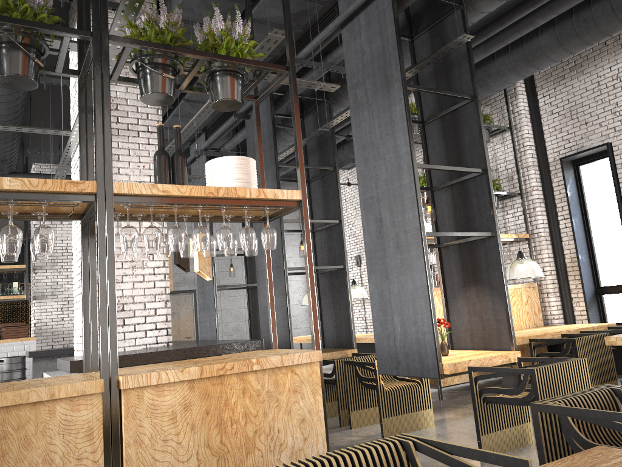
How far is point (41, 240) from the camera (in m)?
2.949
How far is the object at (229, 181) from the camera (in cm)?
353.5
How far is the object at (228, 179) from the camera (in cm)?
353.8
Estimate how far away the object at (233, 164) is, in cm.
355.4
